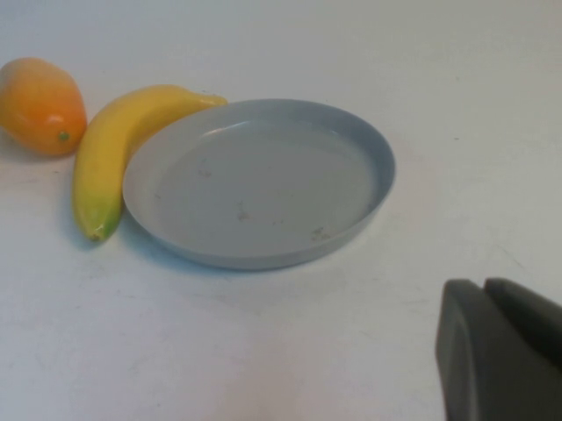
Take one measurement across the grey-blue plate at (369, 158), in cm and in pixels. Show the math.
Real span ≈ 17.8 cm
Edges: (124, 184), (391, 184)
Apparent span = 391 - 124 = 267 px
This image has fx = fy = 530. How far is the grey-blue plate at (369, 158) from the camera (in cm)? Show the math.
Distance = focal length · real span / apparent span = 530 · 17.8 / 267 = 35.3 cm
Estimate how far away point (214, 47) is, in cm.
56.4
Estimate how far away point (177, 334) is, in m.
0.277
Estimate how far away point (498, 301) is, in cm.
10.2
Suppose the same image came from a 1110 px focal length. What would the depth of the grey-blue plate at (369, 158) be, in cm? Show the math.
Distance = focal length · real span / apparent span = 1110 · 17.8 / 267 = 74.0 cm
